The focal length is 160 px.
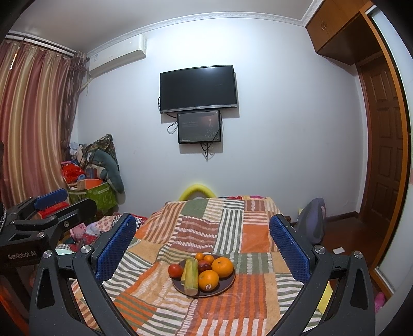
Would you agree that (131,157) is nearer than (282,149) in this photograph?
No

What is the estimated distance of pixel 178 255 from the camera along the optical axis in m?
0.537

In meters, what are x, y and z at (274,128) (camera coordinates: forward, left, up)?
(1.372, -0.698, 0.411)

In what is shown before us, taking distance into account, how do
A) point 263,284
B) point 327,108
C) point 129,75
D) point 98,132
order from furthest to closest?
point 98,132 > point 129,75 > point 327,108 > point 263,284

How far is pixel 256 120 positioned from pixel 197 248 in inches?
48.89

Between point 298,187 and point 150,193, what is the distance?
5.191ft

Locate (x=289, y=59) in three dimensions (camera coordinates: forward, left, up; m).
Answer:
(1.195, -0.938, 1.196)

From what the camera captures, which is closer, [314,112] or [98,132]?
[314,112]

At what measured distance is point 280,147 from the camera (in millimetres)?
1397

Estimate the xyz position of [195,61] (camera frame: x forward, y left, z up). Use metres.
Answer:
(1.354, 0.060, 1.118)

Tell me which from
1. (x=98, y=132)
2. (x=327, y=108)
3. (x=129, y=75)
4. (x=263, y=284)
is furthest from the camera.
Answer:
(x=98, y=132)

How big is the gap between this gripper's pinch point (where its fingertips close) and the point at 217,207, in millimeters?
694

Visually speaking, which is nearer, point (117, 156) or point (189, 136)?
point (189, 136)

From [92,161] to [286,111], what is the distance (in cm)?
210.6

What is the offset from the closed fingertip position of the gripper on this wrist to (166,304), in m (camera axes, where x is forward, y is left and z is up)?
(0.167, 0.090, -0.305)

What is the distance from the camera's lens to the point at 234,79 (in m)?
1.282

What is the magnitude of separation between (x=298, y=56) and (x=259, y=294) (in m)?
2.028

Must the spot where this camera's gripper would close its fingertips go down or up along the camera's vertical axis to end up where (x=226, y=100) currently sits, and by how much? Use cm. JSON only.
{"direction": "up", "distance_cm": 67.1}

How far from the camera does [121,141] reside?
1609mm

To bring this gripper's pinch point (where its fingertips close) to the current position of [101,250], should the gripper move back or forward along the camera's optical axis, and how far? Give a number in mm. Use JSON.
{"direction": "back", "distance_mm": 61}

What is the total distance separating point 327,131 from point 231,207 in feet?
4.678

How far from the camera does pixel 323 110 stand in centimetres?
124.6

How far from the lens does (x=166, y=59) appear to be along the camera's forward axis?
54.49 inches

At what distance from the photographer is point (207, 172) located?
1.541 metres

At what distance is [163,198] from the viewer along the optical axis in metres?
1.652

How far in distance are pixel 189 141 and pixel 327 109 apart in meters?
1.539

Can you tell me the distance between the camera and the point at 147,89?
4.834 feet
